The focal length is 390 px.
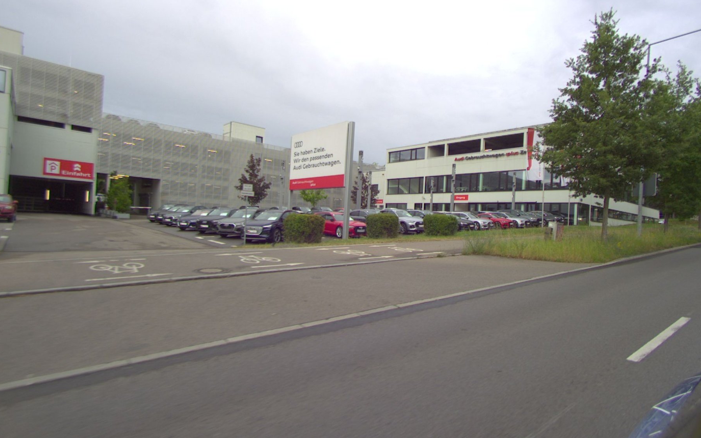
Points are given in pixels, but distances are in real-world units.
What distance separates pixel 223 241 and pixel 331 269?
38.2 ft

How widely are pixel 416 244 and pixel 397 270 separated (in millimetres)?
5877

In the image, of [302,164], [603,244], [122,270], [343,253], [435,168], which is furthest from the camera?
[435,168]

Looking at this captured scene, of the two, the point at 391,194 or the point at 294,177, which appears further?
the point at 391,194

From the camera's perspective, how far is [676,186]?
2503cm

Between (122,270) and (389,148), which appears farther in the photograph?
(389,148)

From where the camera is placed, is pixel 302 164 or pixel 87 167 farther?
pixel 87 167

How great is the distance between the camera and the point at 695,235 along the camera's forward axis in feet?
84.0

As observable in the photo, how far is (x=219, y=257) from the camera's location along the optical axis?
10.2m

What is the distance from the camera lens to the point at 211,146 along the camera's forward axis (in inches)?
2324

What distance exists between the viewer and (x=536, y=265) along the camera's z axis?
11.7 m

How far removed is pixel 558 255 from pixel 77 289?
13.9m

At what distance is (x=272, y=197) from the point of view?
65.7m

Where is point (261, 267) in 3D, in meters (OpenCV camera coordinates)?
(-2.04, 1.08, 8.98)

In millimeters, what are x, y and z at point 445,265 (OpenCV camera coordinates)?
(2673, 1264, 10893)

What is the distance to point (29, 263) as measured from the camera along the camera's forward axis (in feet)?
27.5

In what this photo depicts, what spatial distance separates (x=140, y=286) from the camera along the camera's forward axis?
22.9 ft

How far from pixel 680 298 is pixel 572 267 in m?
4.48

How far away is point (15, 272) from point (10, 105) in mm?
39855

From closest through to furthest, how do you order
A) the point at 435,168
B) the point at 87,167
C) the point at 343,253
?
the point at 343,253 → the point at 87,167 → the point at 435,168

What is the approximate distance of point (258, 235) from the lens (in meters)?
18.9

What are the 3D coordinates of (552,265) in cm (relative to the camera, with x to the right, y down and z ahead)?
(620, 138, 1182)

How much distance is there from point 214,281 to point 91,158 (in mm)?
52331
